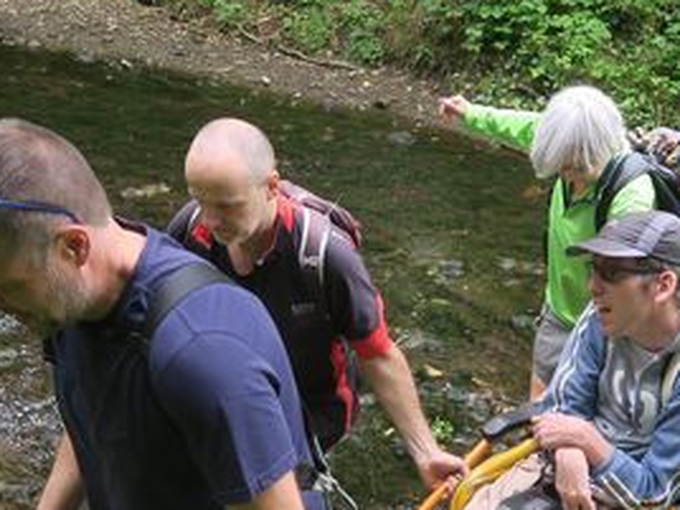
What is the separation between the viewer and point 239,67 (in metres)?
13.9

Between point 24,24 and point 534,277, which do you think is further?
point 24,24

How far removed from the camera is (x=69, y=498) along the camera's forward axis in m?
3.01

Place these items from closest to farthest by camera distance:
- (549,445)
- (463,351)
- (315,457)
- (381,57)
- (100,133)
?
(315,457)
(549,445)
(463,351)
(100,133)
(381,57)

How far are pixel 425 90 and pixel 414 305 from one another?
571cm

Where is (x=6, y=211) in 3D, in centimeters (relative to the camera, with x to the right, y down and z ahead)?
(-59, -7, 227)

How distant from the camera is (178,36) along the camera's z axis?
585 inches

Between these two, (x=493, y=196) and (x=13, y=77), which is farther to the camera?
(x=13, y=77)

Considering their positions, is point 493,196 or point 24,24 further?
point 24,24

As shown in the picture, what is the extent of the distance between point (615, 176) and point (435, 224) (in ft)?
16.3

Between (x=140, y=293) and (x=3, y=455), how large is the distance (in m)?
3.67

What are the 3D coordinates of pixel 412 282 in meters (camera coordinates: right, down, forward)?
(0.49, 0.19, 8.31)

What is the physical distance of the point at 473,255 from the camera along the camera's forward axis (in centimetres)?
894

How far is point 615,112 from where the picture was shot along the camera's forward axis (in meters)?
4.58

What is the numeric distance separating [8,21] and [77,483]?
12.8m

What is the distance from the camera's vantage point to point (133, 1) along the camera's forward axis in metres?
16.1

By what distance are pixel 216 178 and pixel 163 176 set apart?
629 centimetres

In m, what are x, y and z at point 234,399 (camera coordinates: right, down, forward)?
(-0.19, 0.26, 2.28)

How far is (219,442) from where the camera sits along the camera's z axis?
7.50 ft

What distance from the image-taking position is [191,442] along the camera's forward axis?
2.35 meters

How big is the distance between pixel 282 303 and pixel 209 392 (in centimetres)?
166

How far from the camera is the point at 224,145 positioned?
368cm

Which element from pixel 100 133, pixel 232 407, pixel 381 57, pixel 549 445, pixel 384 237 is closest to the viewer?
pixel 232 407
